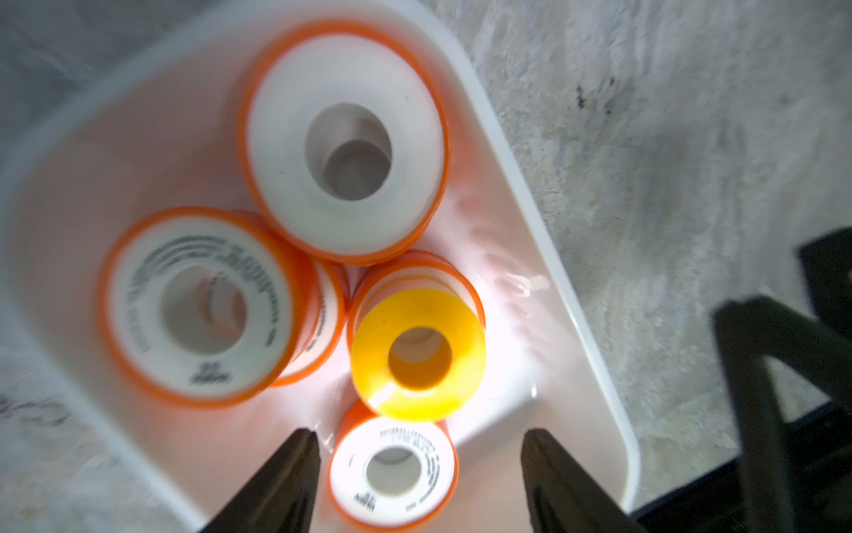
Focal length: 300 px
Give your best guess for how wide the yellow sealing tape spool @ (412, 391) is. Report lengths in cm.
Something like 5.8 cm.

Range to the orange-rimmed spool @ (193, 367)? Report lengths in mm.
That's 110 mm.

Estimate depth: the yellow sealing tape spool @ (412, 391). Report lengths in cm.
Estimated at 13.0 cm.

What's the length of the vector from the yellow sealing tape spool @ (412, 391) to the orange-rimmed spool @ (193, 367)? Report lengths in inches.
Estimated: 3.3 in.

